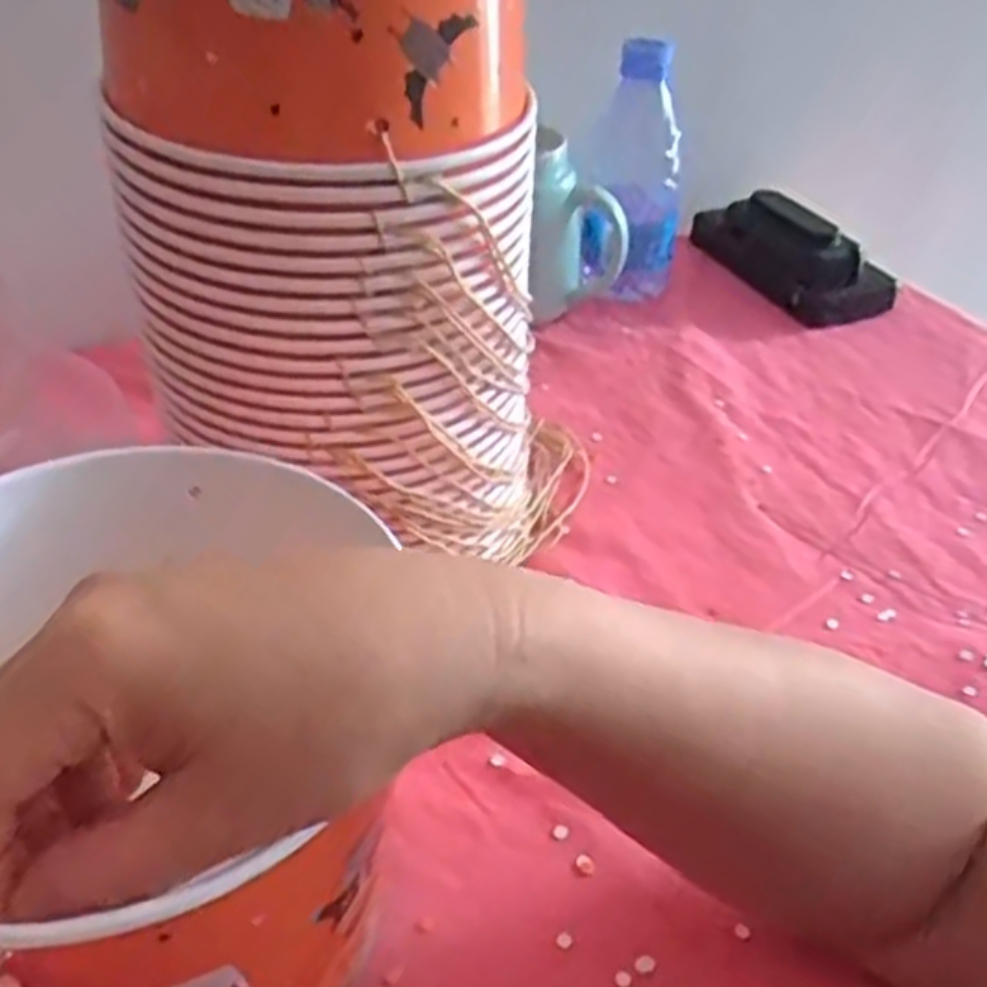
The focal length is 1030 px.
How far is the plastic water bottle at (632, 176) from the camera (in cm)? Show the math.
Edges: (634, 37), (629, 300)
True size ≈ 17.2 cm
Size in pixels = sqrt((634 - 629)^2 + (300 - 37)^2) = 263 px
Distance from the camera = focal length * true size / size in pixels = 1030 * 17.2 / 263 = 67.4 cm
